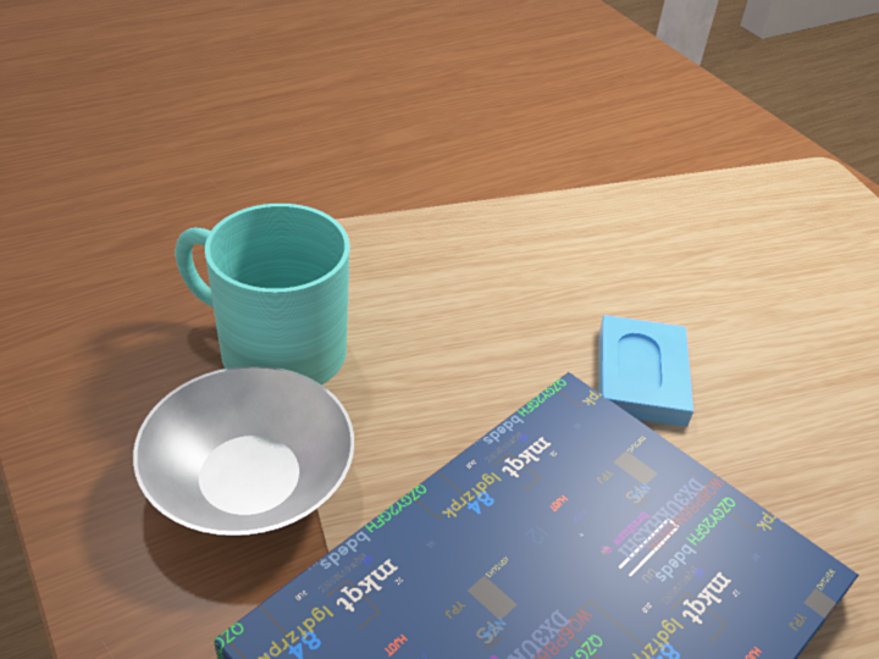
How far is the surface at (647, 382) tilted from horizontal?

About 0°.

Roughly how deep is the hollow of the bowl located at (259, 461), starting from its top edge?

About 1 inch.

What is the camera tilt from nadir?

About 47°.

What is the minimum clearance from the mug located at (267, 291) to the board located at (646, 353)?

About 6 inches.

